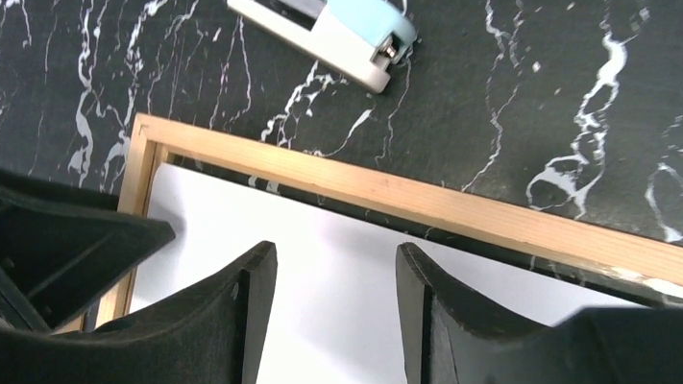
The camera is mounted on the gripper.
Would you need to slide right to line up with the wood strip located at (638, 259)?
yes
